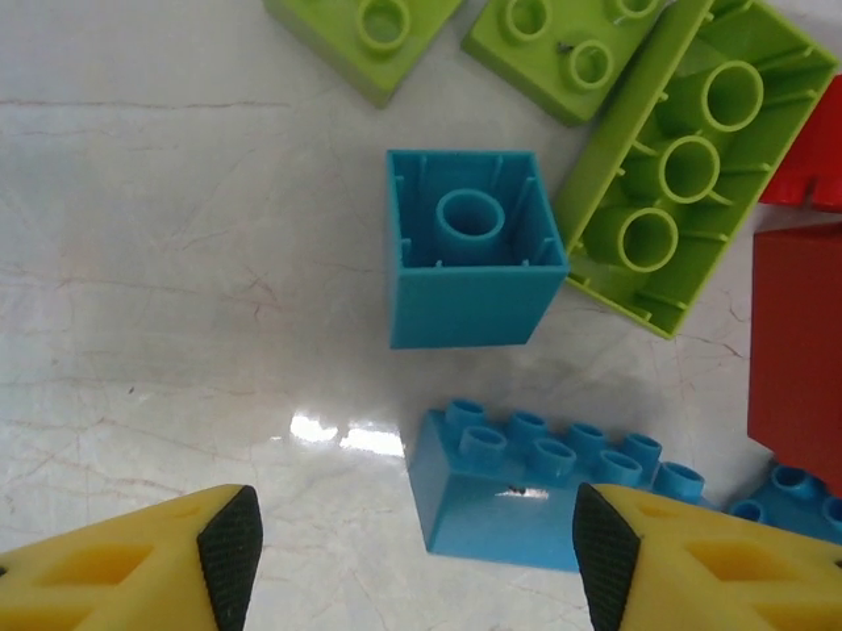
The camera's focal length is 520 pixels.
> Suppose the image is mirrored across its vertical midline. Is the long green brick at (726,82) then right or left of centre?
Left
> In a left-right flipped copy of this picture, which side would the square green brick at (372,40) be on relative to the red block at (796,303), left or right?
Right
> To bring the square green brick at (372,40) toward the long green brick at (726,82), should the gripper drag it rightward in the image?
Yes
